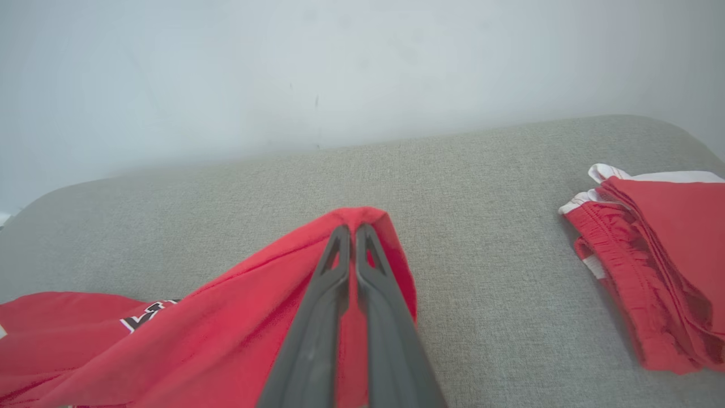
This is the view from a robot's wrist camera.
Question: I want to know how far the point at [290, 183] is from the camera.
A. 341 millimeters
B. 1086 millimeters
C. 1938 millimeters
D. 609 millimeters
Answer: A

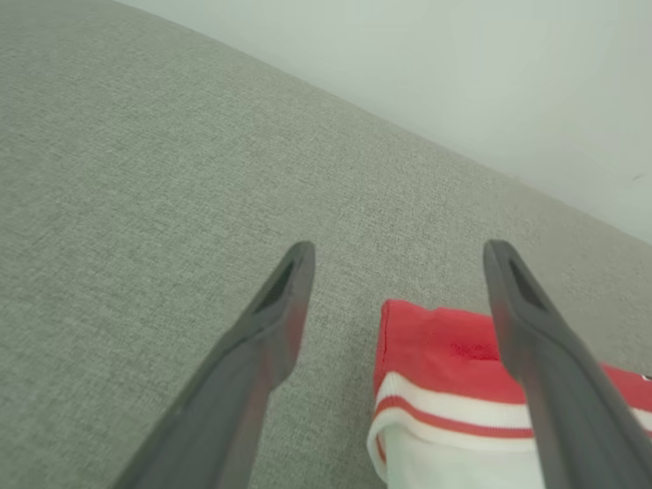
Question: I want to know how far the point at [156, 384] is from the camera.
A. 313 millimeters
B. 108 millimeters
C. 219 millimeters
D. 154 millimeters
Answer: D

